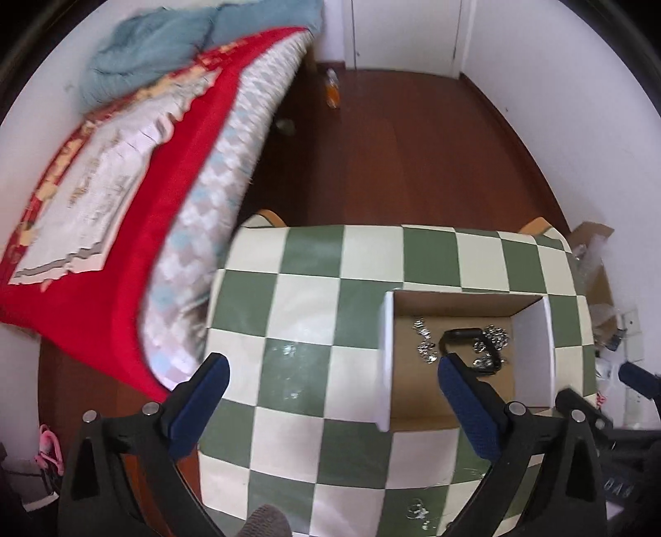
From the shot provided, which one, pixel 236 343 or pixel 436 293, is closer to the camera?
pixel 436 293

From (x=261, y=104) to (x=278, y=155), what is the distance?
52.8 centimetres

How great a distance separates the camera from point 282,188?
94.3 centimetres

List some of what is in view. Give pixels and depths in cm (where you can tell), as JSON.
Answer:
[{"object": "bottle", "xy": [332, 89], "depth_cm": 109.2}, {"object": "red cover", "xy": [136, 199], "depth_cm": 31.6}, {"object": "green-and-white checkered table", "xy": [306, 297], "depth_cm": 29.2}, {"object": "black band", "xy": [464, 335]}, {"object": "open cardboard box", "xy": [413, 397], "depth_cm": 23.8}]

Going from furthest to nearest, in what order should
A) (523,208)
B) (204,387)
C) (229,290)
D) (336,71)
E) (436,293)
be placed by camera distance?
1. (336,71)
2. (523,208)
3. (229,290)
4. (436,293)
5. (204,387)

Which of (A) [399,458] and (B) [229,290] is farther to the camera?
(B) [229,290]

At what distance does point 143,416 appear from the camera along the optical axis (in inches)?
2.23

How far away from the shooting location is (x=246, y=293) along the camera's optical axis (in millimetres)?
298

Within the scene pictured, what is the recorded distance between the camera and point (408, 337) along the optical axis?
10.38 inches

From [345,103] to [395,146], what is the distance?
1.660 feet

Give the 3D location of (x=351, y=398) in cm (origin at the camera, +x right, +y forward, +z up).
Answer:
(2.0, 24.4, -12.4)

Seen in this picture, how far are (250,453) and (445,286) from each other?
299mm

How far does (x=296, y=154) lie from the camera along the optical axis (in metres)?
1.026

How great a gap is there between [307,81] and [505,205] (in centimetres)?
151.9

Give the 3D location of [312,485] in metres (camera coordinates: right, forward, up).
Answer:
(-0.021, 0.206, -0.220)

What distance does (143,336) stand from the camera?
9.96 inches

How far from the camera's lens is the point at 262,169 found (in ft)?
3.283

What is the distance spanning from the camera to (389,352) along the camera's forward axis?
19.3cm
